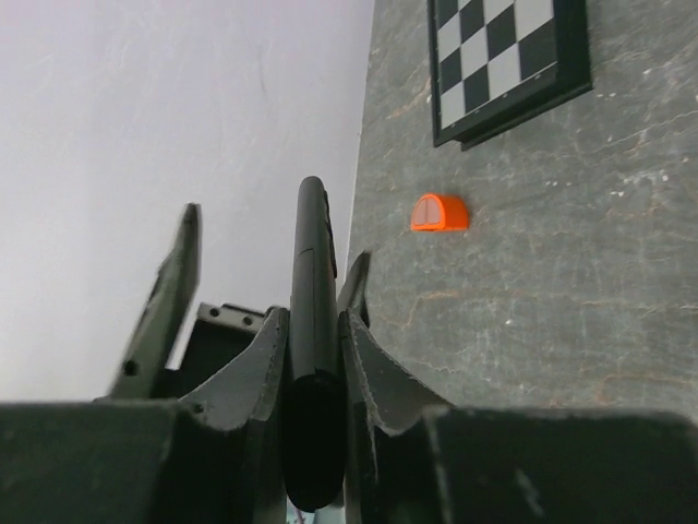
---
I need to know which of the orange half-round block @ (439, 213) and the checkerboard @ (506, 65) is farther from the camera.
The orange half-round block.
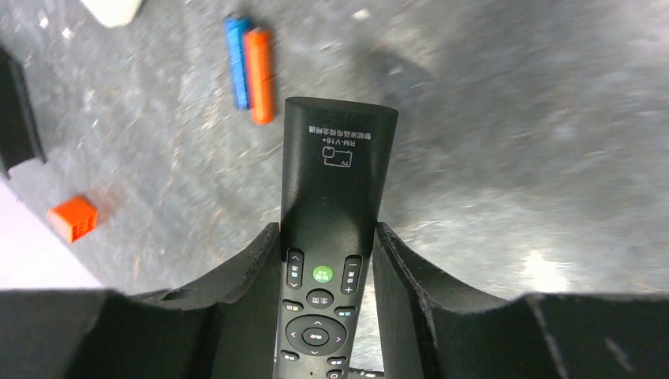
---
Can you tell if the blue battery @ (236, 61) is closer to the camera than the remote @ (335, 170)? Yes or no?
No.
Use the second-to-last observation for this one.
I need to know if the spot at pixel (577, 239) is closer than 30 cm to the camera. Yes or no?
No.
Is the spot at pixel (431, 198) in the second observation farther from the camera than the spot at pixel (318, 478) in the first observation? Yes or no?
Yes.
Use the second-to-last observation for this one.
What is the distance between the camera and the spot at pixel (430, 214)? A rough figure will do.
51 cm.
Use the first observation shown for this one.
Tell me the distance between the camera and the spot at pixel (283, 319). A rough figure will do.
13 cm.
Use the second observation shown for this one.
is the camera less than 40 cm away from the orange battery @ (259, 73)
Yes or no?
Yes.
